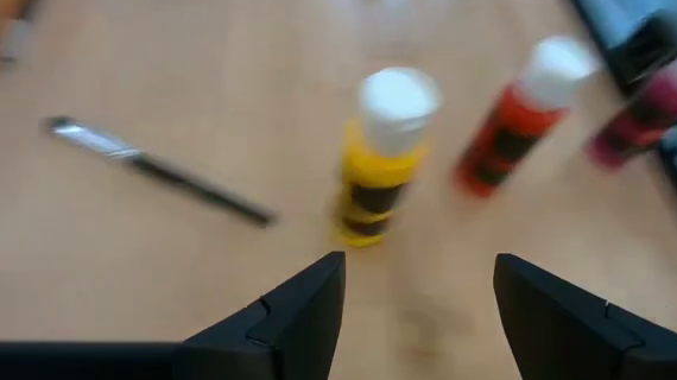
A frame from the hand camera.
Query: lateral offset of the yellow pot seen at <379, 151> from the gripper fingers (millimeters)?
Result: About 12mm to the left.
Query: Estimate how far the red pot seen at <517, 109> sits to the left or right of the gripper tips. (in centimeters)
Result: 5.5cm to the right, more or less.
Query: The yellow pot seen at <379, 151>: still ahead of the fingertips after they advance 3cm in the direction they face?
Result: Yes.
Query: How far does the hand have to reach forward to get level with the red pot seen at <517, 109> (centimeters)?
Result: I'd say 9.7cm.
